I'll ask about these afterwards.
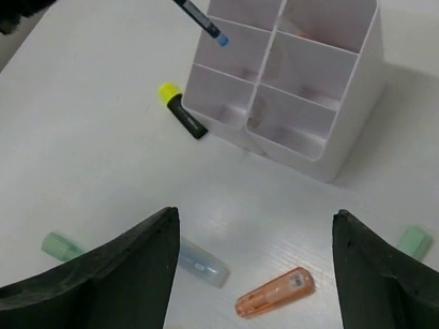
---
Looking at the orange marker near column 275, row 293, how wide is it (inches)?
1.0 inches
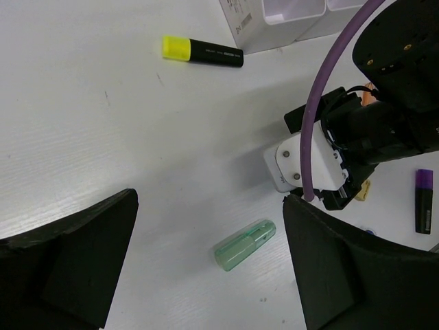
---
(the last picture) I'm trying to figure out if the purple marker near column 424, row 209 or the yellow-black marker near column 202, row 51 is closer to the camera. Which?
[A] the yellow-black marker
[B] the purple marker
A
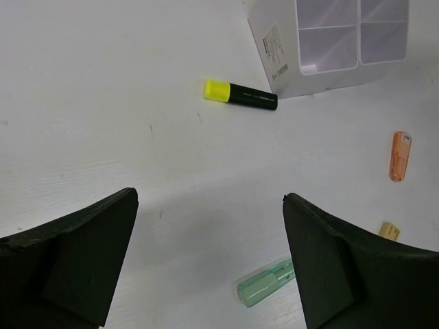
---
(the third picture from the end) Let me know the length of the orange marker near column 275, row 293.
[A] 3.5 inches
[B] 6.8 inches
A
